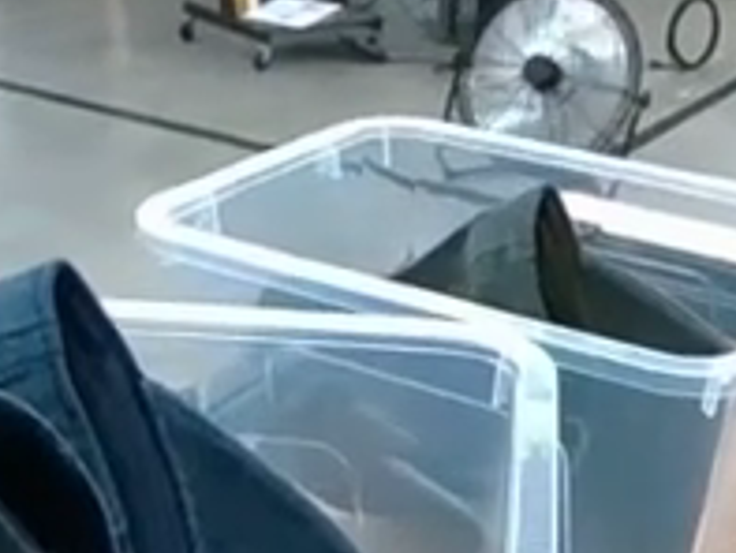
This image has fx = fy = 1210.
What's the range from the camera to the surface at (304, 170)? (in feet) 1.9 ft
The surface at (368, 35) farther than the floor fan at (554, 65) by? (in feet) 4.9 ft
the surface at (704, 274) or the surface at (240, 536) nearer to camera the surface at (240, 536)
